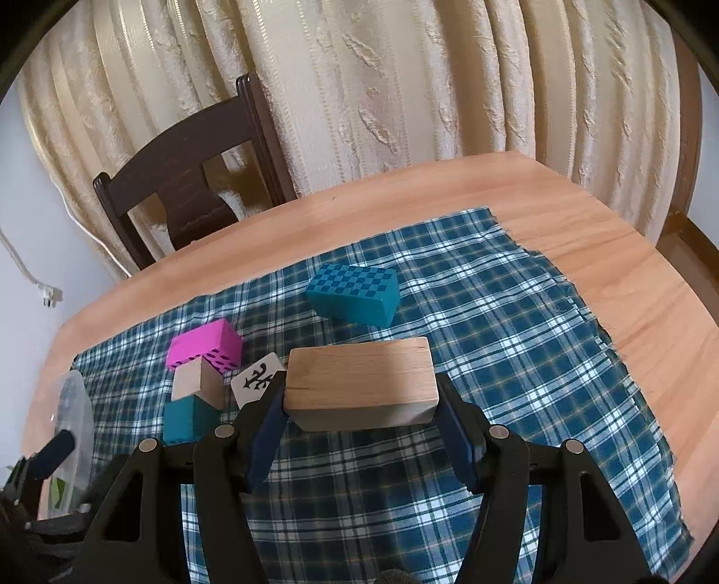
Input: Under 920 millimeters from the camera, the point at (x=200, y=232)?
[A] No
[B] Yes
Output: B
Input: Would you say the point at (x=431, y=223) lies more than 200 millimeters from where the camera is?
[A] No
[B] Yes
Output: B
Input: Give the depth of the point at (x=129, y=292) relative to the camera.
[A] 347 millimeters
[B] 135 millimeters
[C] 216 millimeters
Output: A
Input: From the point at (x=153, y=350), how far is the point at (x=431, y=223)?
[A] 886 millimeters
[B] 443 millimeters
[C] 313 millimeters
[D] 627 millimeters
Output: C
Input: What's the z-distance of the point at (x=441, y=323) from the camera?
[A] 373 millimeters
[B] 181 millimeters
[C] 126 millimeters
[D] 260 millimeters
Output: B
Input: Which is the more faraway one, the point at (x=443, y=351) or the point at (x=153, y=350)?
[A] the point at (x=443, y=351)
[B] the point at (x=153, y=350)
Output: B
